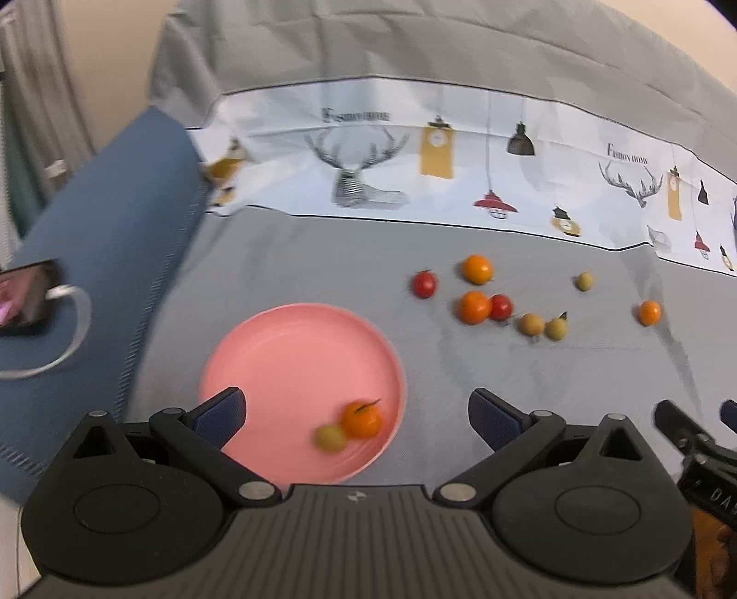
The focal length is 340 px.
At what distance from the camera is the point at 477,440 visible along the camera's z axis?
31.2 centimetres

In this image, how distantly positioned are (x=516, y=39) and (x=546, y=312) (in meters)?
0.508

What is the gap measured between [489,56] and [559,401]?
0.577 meters

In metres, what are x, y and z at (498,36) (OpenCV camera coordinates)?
(0.253, -0.496, 0.438)

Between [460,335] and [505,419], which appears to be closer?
[505,419]

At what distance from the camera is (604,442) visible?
2.72 inches

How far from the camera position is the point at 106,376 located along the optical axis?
267 mm

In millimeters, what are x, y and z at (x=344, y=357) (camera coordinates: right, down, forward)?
(-16, 52, 360)

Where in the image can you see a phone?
[23, 300]

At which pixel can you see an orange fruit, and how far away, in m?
[363, 419], 0.296 m

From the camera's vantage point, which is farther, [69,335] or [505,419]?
[69,335]

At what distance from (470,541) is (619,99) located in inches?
33.44

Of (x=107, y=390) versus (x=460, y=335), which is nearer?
(x=107, y=390)

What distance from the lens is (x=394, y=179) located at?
0.566 metres

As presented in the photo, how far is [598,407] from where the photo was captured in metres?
0.325

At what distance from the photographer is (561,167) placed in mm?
550

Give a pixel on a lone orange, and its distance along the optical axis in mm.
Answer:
(650,313), 379 mm

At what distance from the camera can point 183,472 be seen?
0.060m

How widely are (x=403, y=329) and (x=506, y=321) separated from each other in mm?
133

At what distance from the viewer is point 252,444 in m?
0.300

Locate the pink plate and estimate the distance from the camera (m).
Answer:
(258, 350), 0.359 m

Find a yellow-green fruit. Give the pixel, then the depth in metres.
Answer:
(330,438), 0.294 metres
